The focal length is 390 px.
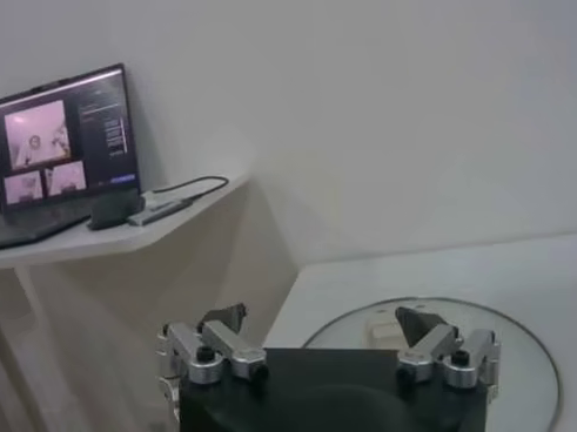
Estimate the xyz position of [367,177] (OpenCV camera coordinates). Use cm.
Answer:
(14.3, -6.9, 69.7)

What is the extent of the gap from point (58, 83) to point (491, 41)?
0.819 metres

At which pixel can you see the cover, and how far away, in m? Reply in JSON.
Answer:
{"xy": [516, 351], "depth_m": 0.407}

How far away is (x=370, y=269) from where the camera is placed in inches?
26.69

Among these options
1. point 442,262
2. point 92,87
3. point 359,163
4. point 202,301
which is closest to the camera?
point 442,262

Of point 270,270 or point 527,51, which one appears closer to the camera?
point 527,51

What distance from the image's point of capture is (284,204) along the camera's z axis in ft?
2.485

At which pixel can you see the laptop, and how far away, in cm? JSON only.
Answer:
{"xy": [59, 141], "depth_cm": 81.1}

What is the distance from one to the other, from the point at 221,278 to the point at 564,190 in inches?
26.36

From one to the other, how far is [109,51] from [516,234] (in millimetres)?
835

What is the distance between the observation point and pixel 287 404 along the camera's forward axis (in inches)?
5.37

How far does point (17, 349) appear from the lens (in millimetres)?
852

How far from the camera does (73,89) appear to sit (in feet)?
2.614

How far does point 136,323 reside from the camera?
0.958 meters

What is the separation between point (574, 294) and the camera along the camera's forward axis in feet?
1.545

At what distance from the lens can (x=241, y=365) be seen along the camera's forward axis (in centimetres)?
15.4

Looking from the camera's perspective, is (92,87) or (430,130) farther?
(92,87)

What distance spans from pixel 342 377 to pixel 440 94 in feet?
1.932

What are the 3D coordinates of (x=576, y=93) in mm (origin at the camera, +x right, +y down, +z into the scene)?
(443, -189, 569)
